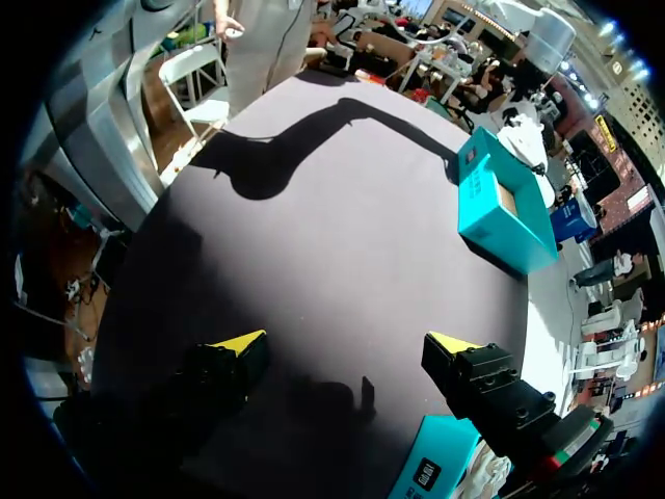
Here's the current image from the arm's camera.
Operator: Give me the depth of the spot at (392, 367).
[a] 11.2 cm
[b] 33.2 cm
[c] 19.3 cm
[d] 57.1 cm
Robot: [b]
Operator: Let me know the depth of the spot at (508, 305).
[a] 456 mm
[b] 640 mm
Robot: [a]
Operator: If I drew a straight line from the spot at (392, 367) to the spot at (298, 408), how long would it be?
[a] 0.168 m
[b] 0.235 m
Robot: [a]
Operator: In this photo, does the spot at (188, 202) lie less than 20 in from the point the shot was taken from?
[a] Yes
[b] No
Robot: [a]
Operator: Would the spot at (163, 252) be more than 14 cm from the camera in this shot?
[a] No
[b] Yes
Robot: [b]
